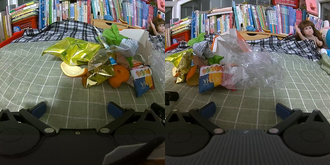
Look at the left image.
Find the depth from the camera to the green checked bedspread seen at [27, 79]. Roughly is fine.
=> About 20 cm.
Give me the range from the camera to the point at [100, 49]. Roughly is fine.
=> About 17 cm.
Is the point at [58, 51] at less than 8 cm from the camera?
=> No.
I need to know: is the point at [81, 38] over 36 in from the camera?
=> No.
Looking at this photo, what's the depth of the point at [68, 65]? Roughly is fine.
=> About 21 cm.
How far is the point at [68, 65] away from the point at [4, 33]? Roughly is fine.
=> About 61 cm.
